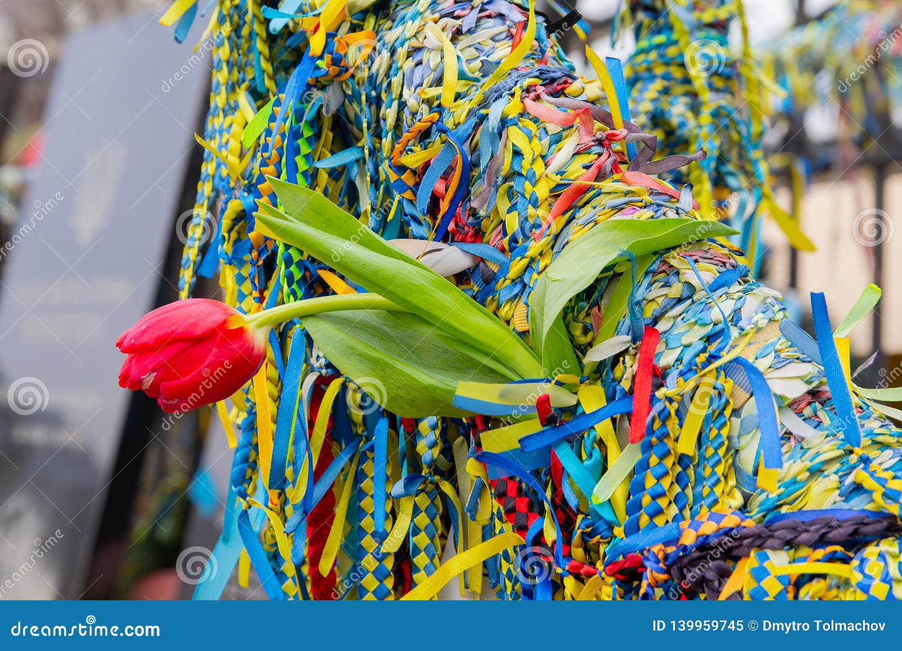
For my lab report, what is the width of the flower stem?
0.7 cm
Which would the camera see as farther away: the flower stem or the yellow ribbon located at (337, 522)?
The yellow ribbon
To pick up the blue ribbon located at (834, 370), how wide is it across?
0.7 cm
What width must the gripper clear to close on the red ribbon located at (643, 384)?
0.7 cm
